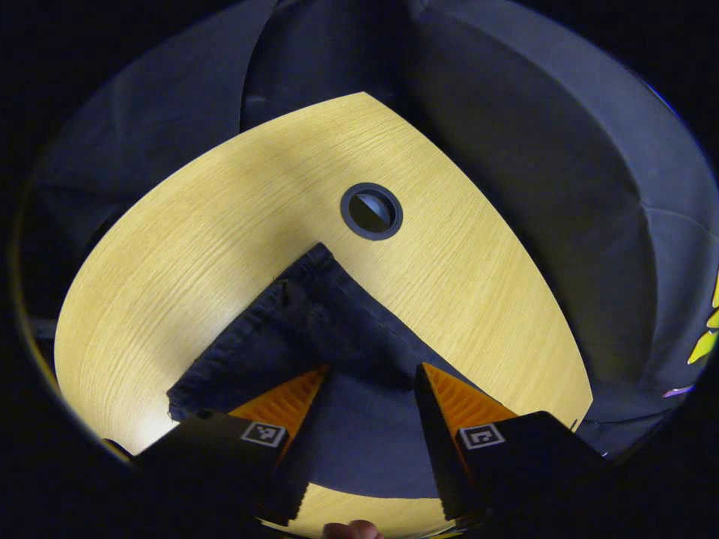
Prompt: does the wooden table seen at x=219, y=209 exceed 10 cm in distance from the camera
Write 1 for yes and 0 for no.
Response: 1

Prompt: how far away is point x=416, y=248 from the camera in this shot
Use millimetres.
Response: The camera is 260 mm from point x=416, y=248.

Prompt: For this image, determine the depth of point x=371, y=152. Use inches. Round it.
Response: 11 in.

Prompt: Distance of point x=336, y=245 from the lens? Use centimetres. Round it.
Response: Around 23 cm.

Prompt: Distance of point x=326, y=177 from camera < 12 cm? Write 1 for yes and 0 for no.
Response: 0

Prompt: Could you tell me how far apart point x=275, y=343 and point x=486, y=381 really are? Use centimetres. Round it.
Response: Straight line: 26 cm.

